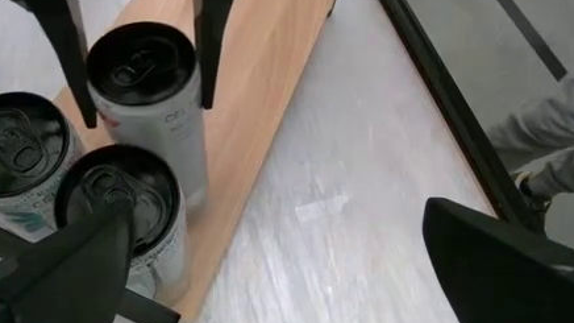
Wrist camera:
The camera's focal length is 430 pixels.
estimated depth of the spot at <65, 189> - 17.9 centimeters.
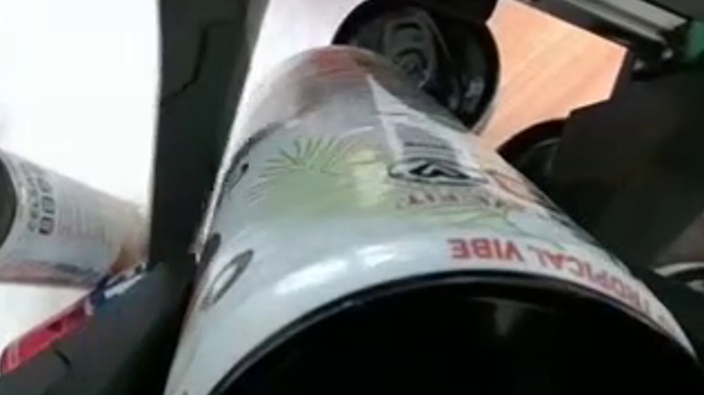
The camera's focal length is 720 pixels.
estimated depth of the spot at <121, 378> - 7.2 centimeters.
